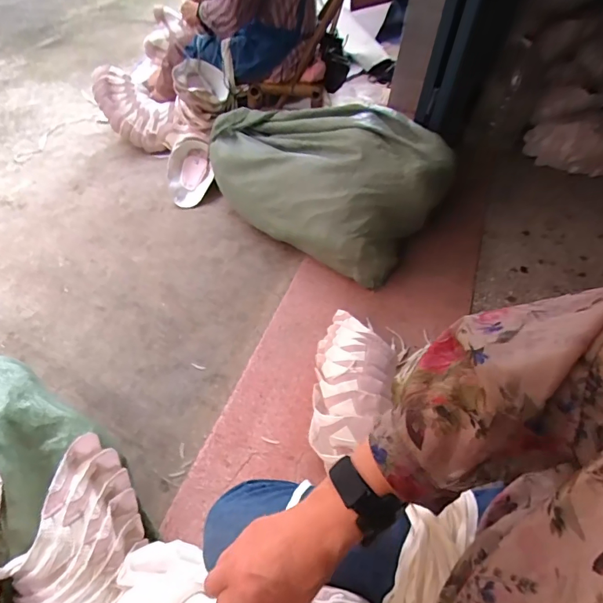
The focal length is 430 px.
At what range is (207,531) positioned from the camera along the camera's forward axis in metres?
0.46

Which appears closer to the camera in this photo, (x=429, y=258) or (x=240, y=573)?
(x=240, y=573)

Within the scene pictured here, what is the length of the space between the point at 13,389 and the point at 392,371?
0.72 meters

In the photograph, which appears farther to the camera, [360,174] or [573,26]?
[573,26]

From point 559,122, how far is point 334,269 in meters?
1.30

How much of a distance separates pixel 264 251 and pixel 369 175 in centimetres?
42.8

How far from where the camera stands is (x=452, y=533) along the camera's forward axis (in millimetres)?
405

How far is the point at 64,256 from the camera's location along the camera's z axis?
1.37 metres

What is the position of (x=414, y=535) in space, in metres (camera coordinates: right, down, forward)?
(0.107, 0.222, 0.405)

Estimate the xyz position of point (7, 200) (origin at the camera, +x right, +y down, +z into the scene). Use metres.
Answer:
(-1.099, -0.378, 1.590)

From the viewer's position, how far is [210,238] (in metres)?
1.43

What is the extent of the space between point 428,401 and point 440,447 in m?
0.04

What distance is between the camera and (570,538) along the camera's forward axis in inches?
9.56

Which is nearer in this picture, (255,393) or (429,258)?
(255,393)

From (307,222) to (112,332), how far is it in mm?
615

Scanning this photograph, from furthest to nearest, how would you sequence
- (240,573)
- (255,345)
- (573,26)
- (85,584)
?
(573,26), (255,345), (85,584), (240,573)

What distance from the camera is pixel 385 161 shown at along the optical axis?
1125 mm

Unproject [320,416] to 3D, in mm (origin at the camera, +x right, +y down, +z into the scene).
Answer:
(39, 231, 854)

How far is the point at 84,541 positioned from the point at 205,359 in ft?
1.74

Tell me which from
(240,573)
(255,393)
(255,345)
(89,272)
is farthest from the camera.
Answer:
(89,272)

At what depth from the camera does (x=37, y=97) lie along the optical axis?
7.049ft

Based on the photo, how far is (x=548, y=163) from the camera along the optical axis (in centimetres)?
173.7

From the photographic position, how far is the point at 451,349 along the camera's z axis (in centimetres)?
35.7
